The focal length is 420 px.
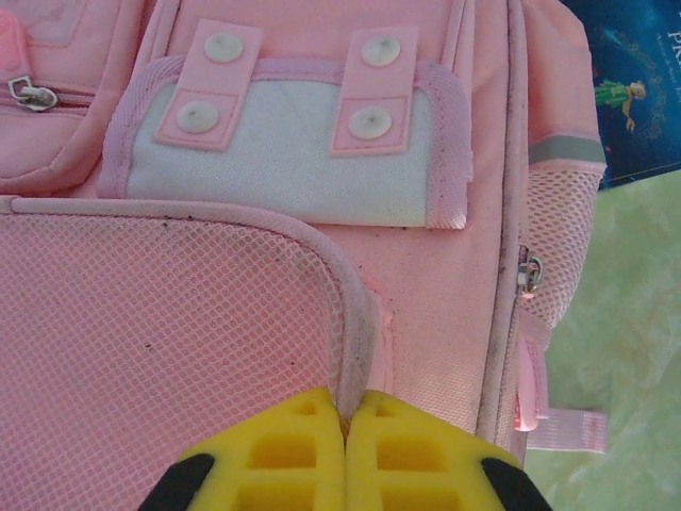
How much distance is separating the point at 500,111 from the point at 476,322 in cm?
8.0

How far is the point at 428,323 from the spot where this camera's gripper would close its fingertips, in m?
0.037

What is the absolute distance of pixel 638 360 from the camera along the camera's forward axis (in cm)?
29.0

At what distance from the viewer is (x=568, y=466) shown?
0.879 feet

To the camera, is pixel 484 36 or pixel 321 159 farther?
pixel 484 36

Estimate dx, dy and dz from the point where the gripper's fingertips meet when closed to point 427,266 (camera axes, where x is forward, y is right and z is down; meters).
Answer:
(0.032, 0.025, -0.026)

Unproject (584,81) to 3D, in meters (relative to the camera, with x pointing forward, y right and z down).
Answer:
(0.188, 0.111, -0.079)

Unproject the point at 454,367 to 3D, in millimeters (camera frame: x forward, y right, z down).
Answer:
(121, 33, 33)

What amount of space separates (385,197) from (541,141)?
0.097m

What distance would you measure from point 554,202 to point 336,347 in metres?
0.135

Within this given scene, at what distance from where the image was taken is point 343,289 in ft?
0.300

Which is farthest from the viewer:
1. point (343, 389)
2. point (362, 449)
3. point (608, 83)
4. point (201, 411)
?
point (608, 83)

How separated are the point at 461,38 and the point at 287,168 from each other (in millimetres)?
83

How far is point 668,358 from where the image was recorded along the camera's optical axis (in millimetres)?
297

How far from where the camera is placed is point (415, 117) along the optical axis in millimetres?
137

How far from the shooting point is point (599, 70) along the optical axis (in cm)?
28.9

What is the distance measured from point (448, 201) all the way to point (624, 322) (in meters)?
0.239

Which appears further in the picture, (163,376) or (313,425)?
(163,376)

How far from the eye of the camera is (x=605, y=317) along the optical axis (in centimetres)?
28.6

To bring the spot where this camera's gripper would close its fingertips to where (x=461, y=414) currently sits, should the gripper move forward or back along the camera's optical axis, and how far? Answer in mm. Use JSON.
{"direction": "forward", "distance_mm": 26}

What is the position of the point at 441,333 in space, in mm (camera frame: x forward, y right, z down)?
(122, 29, 23)

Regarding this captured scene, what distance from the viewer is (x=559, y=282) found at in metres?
0.172

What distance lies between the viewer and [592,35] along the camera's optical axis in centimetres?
29.1

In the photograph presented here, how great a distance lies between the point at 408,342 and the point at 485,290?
0.031 m

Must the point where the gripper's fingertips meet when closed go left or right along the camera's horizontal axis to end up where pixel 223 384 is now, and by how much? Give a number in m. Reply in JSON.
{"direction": "left", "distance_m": 0.033}

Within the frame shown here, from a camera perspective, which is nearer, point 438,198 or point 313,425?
point 313,425

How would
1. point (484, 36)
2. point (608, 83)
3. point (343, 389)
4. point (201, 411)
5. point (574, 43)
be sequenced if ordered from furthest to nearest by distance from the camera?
point (608, 83)
point (574, 43)
point (484, 36)
point (201, 411)
point (343, 389)
